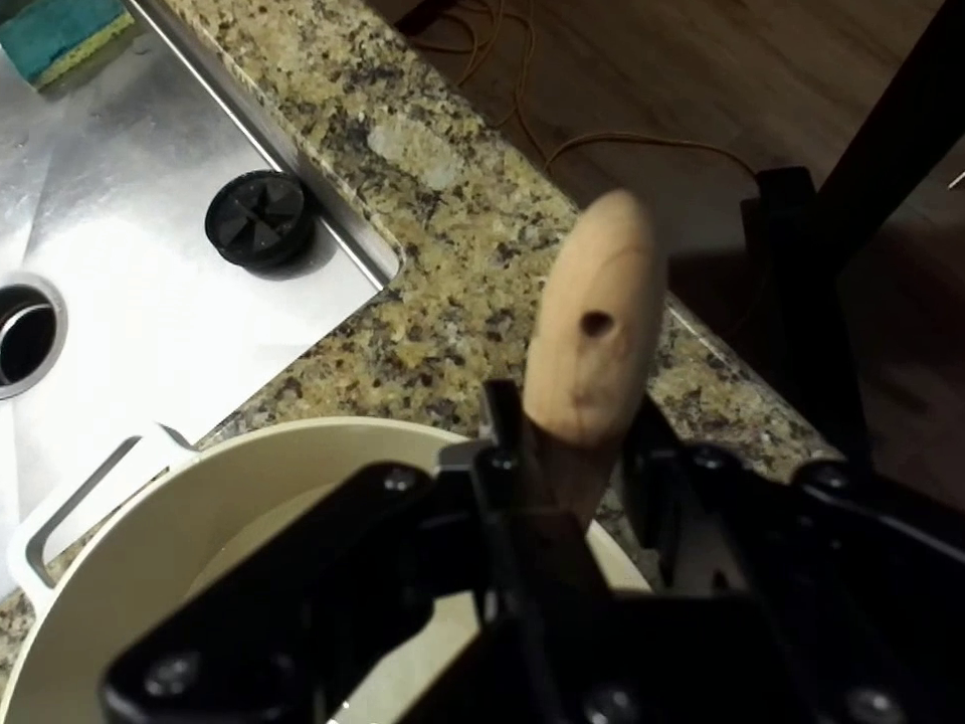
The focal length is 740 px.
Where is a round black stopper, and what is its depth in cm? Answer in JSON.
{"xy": [259, 220], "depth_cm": 57.6}
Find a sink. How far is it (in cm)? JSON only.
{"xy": [119, 252], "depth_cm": 62.5}
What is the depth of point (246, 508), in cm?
31.8
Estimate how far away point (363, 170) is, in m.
0.423
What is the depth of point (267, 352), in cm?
57.8
